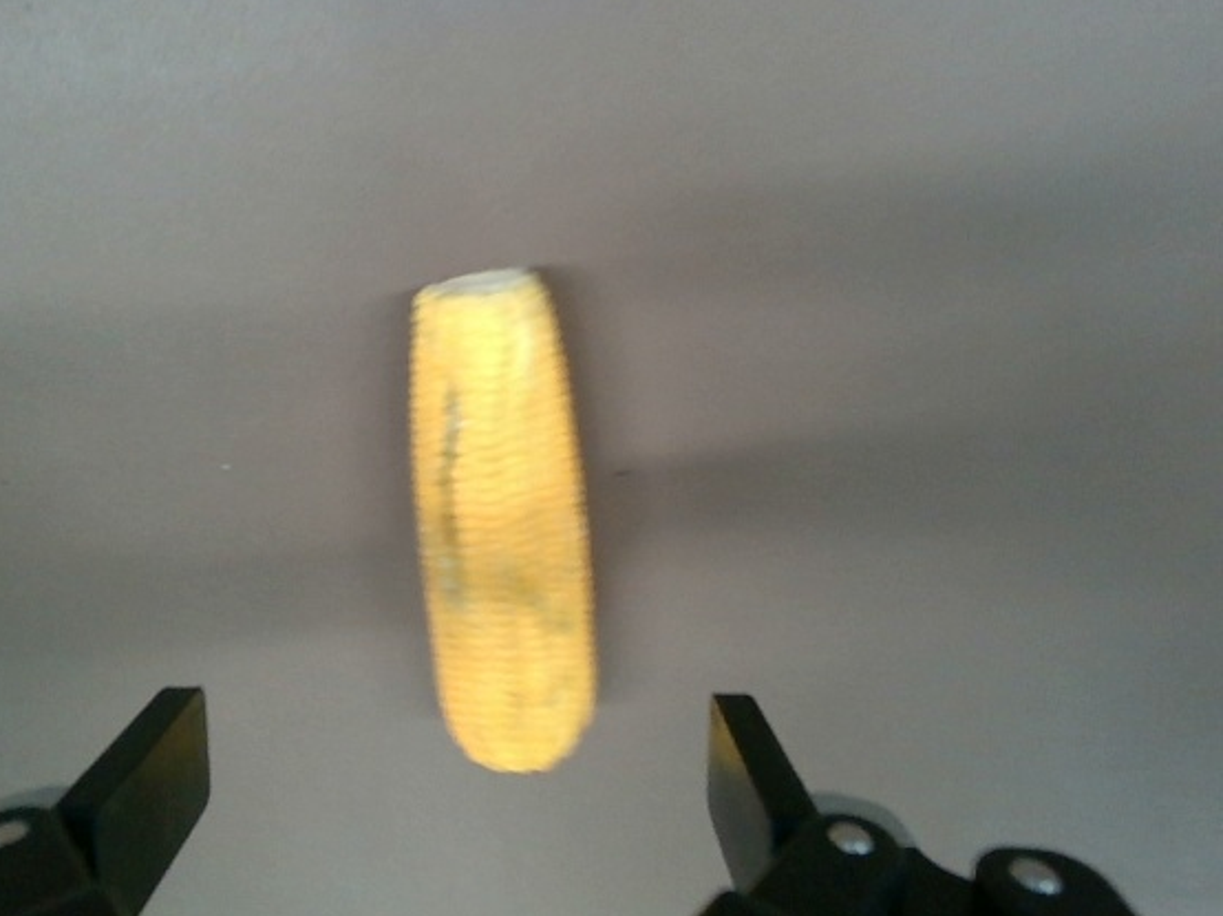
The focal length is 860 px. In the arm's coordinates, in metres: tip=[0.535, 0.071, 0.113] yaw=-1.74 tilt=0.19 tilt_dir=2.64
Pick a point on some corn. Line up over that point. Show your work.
Corn: pixel (500, 497)
Spot straight below the gripper: (497, 540)
Gap right in the picture: about 0.001 m
Gap up in the picture: about 0.012 m
Picture right, in the arm's axes = (cos(yaw), sin(yaw)) = (cos(-1.74), sin(-1.74)) = (-0.168, -0.986)
Picture up, in the arm's axes = (-sin(yaw), cos(yaw)) = (0.986, -0.168)
Move = gap right * picture right + gap up * picture up = 0.001 * (-0.168, -0.986) + 0.012 * (0.986, -0.168) = (0.012, -0.003) m
Goal = tip + move = (0.535, 0.071) + (0.012, -0.003) = (0.547, 0.068) m
Distance to move = sqrt(0.012^2 + (-0.003)^2) = 0.012 m
Lined up before moving (within 0.02 m)? 0.012 < 0.02, so yes
